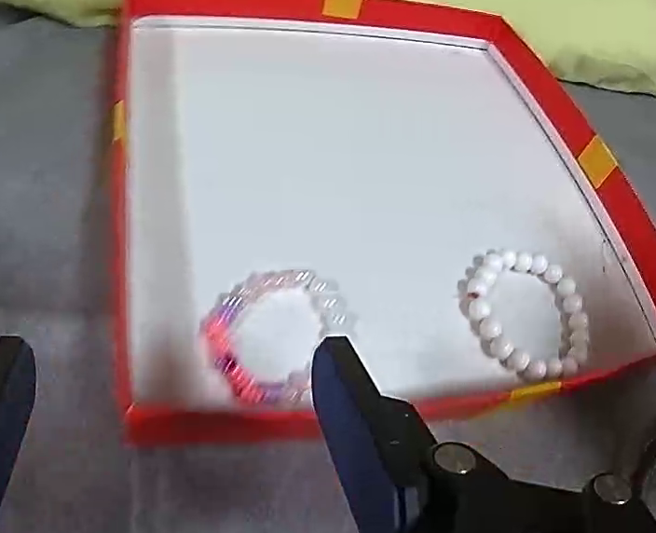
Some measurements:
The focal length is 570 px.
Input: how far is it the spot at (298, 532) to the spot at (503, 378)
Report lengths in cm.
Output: 10.3 cm
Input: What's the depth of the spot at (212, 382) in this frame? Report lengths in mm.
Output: 187 mm
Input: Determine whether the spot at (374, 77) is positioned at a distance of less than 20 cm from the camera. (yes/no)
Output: No
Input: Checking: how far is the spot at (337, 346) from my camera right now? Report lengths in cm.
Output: 11.9 cm
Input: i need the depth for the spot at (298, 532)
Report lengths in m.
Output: 0.168 m
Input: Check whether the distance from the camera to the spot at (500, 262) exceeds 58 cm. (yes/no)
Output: No
